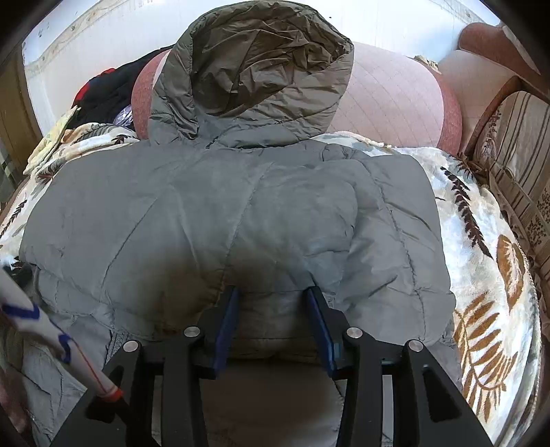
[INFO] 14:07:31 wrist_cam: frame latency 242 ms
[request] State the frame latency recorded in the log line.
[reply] 242 ms
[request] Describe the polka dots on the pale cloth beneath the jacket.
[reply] The pale cloth has a leaf print rather than polka dots.
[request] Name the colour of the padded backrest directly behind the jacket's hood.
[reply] Pink
[request] Is the grey hooded puffer jacket located at (241,213) more than 6.4 centimeters from where the picture was taken?
[reply] yep
[request] Tell me which of the point at (234,186) and the pink cushion located at (388,96) sits nearer to the lens.
[reply] the point at (234,186)
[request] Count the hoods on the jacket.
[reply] One
